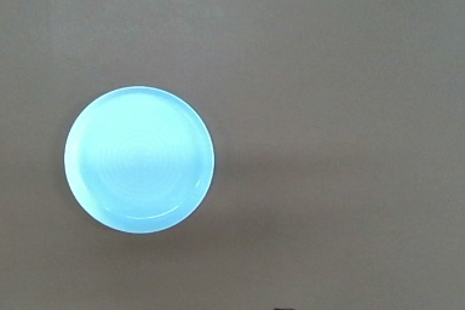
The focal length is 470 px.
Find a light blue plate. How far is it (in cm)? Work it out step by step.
Position in the image: (138, 148)
Edges: (87, 107), (192, 212)
Apparent size = sqrt((192 - 87)**2 + (212 - 107)**2) = 148 px
Real size ~ 18.4 cm
Depth = focal length * real size / apparent size = 470 * 18.4 / 148 = 58.4 cm
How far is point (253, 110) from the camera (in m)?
0.587
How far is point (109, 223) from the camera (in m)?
0.594
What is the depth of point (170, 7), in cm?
56.7
